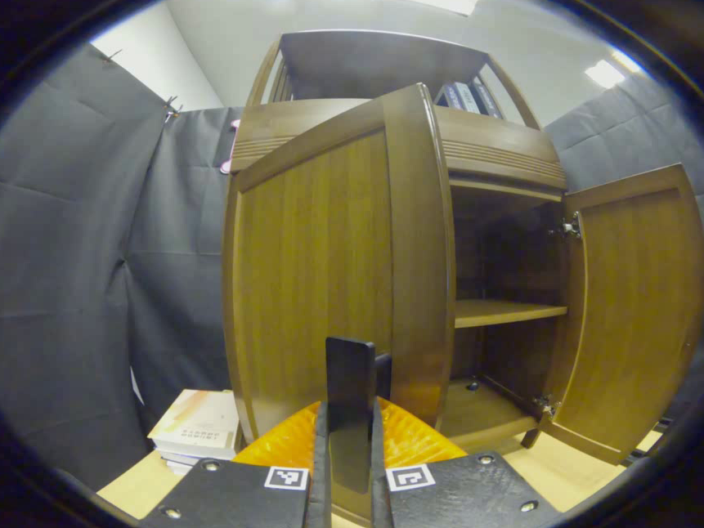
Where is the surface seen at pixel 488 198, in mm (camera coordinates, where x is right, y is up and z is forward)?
(236, 130, 397)

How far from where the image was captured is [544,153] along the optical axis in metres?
0.358

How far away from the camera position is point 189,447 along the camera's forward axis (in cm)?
27.1

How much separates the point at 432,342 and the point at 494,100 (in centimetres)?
74.7

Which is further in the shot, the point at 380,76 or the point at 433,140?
the point at 380,76

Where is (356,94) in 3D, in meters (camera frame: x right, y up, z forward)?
(0.023, 0.649, 0.709)

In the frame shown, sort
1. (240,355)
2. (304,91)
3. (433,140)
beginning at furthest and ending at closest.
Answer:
(304,91), (240,355), (433,140)

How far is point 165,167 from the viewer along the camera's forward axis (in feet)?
2.732

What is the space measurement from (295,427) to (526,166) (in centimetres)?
49.5

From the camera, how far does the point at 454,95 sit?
522 mm

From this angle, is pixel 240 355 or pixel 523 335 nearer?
pixel 240 355

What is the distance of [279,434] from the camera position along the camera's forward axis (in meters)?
0.094

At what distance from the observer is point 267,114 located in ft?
1.084

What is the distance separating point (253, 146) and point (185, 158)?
86.1cm

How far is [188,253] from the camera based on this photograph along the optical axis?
32.87 inches

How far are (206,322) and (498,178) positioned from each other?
3.253ft

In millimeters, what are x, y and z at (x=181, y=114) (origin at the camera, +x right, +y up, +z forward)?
(-836, 864, 899)

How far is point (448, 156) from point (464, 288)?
0.433 meters

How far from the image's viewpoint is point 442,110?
1.148 ft

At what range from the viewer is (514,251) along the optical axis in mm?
529

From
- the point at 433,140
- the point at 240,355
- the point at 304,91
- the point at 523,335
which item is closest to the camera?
the point at 433,140

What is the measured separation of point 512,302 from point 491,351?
19.6 cm

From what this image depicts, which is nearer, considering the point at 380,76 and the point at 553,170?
the point at 553,170
